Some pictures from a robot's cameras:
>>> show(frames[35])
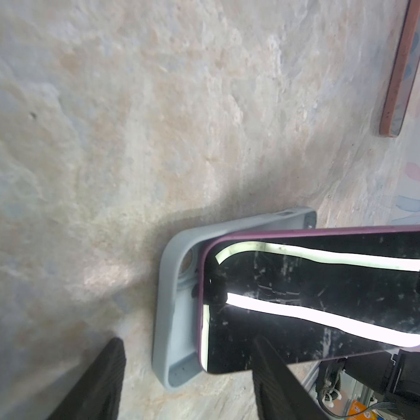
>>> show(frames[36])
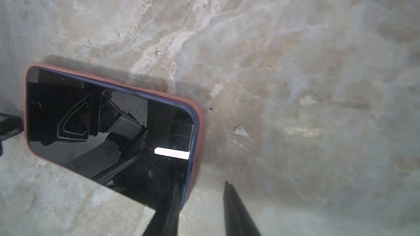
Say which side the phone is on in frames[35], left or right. right
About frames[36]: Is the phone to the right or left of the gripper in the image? left
